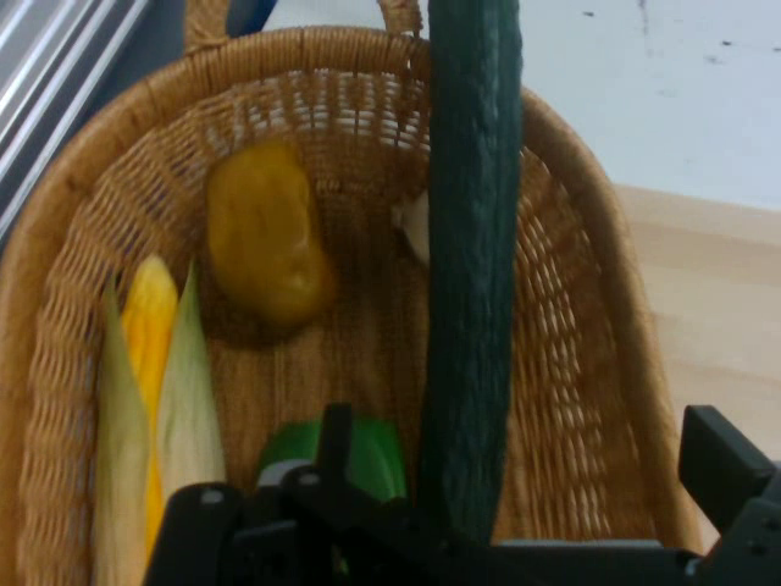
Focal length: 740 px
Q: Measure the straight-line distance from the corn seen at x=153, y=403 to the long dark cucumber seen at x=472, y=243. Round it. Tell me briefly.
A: It's about 15 cm.
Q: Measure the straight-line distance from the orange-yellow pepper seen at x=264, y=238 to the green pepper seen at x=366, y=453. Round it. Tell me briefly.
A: It's about 11 cm.
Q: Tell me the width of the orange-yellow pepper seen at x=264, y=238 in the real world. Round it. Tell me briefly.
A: roughly 5 cm
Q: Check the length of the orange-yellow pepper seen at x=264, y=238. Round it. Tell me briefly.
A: My estimate is 8 cm.
